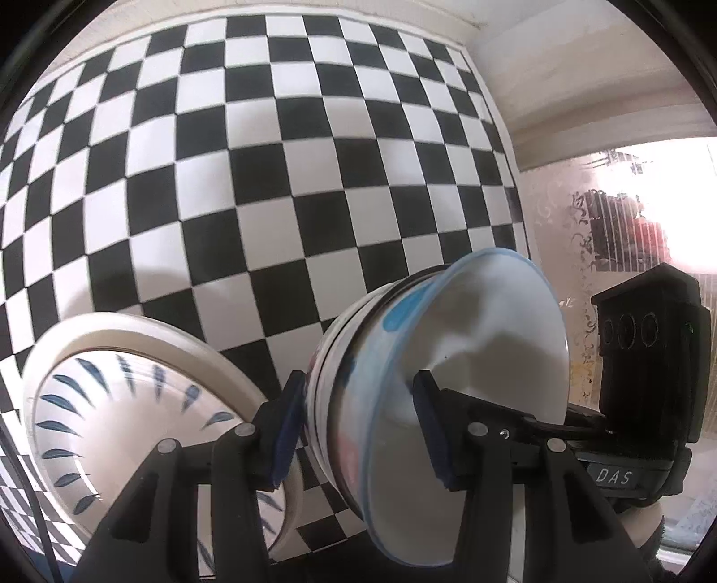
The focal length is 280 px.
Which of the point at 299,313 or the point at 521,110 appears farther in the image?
the point at 521,110

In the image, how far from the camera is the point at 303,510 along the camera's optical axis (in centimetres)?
17.2

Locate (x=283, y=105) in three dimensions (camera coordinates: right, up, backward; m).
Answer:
(-0.051, 0.135, -0.149)

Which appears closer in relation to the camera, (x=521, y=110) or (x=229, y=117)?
(x=229, y=117)

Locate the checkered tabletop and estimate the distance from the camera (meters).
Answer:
(269,180), 0.152 meters

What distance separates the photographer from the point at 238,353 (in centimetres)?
15.1

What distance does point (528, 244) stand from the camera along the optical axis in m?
0.269

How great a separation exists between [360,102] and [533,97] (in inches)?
8.84

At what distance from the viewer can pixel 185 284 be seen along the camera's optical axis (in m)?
0.135

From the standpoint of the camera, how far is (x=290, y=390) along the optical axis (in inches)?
4.05

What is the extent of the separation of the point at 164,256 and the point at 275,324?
0.261 feet

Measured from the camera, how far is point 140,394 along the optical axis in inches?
4.05

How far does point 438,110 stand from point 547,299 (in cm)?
19.8

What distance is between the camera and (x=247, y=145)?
14.3 cm

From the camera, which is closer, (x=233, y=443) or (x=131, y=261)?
(x=233, y=443)

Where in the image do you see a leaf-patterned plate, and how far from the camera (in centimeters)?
(135,413), 10.2 centimeters

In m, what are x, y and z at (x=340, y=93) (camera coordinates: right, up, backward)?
(-0.013, 0.159, -0.165)

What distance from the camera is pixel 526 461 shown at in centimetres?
6.0

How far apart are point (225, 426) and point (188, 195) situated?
0.131 m
